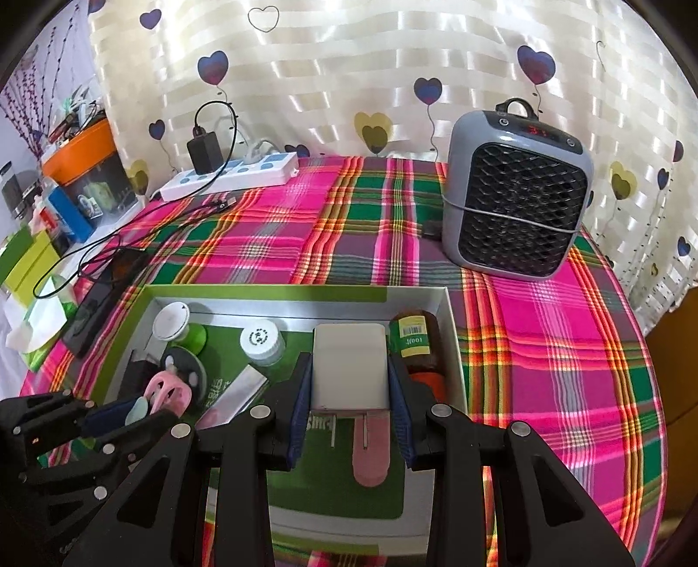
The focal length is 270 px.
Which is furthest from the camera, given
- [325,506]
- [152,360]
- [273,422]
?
[152,360]

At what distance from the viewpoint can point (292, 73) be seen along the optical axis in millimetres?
303

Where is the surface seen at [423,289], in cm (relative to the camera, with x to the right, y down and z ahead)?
(4.7, -0.2, 16.1)

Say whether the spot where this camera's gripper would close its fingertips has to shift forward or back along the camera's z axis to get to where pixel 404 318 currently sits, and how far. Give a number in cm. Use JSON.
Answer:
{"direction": "forward", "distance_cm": 2.3}

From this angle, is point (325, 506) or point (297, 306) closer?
point (325, 506)

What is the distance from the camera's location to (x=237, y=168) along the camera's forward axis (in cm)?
36.5

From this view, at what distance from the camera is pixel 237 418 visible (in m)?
0.07

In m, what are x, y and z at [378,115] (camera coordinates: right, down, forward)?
(0.048, -0.273, 0.348)

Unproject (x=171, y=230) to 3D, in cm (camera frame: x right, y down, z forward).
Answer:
(-24.5, -8.7, 31.0)

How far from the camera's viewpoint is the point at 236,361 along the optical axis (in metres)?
0.17

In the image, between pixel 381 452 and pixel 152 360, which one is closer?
pixel 381 452

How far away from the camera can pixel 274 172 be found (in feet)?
1.12

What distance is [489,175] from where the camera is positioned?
5.82 inches

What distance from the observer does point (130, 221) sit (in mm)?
365

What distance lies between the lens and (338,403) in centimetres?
10.0

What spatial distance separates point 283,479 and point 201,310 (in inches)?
5.78

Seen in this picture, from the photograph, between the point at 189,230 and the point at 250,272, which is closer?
the point at 250,272

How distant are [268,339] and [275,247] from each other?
0.12m

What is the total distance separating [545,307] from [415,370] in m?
0.15

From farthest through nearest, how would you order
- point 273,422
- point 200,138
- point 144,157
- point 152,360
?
point 144,157 > point 200,138 > point 152,360 > point 273,422

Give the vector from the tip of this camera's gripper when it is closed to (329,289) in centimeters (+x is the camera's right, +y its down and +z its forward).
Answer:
(-1.2, -3.8, 4.0)

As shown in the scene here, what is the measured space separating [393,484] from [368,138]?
0.44 metres

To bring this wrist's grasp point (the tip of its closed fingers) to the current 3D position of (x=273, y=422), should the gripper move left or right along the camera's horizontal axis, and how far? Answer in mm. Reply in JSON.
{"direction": "left", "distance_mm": 24}

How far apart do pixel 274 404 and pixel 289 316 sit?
112 millimetres

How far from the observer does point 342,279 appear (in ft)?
0.72

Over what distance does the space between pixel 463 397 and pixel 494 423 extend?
4.8cm

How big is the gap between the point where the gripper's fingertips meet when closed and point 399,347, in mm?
32
